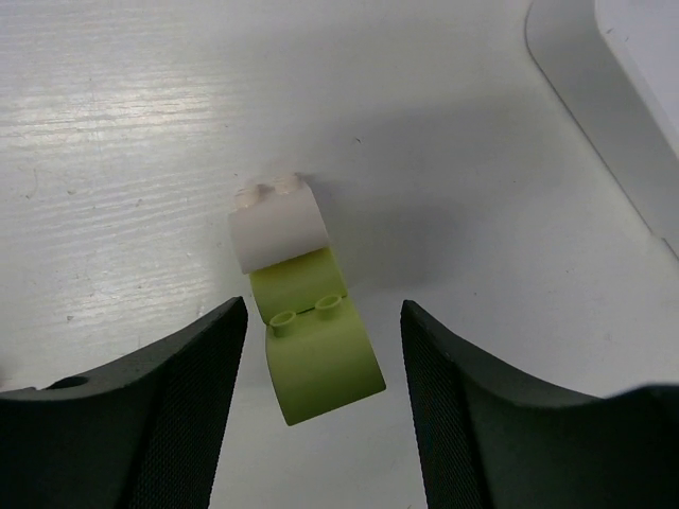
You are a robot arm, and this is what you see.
Compute the depth of pixel x=284, y=400 in camera coordinates. Measure in centimetres. Answer: approximately 11.8 cm
depth from camera for pixel x=510, y=16
Measure in centimetres. Answer: approximately 17.5 cm
Is it the case that pixel x=199, y=344 is closer to the camera than pixel x=116, y=203? Answer: yes
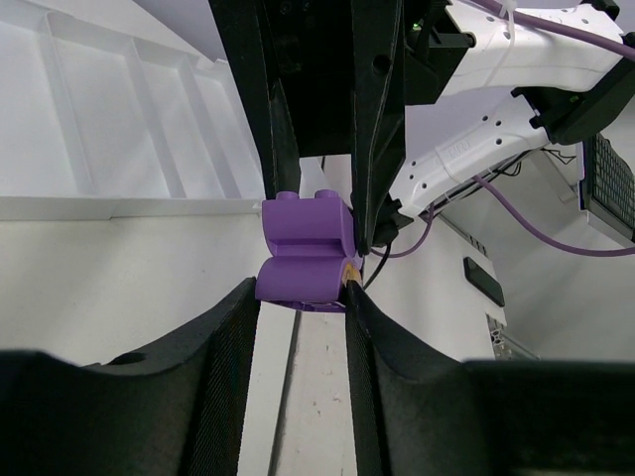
Compute the depth of pixel x=190, y=231 in camera coordinates. Measure in centimetres. Answer: approximately 47.6 cm
depth from camera for pixel x=246, y=448
Measure in centimetres. Answer: approximately 39.1 cm
Is it the case that pixel x=592, y=265 is closer to the camera than pixel x=381, y=456? Answer: no
